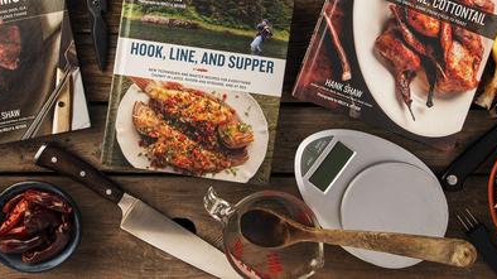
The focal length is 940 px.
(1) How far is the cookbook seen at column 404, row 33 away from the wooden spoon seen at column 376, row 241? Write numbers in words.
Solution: Twenty-nine centimetres.
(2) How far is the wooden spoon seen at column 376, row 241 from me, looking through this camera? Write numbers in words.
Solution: One hundred two centimetres.
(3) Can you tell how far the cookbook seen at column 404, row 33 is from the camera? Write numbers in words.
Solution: One hundred eighteen centimetres.
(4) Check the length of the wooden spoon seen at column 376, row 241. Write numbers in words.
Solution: Twenty-six centimetres.
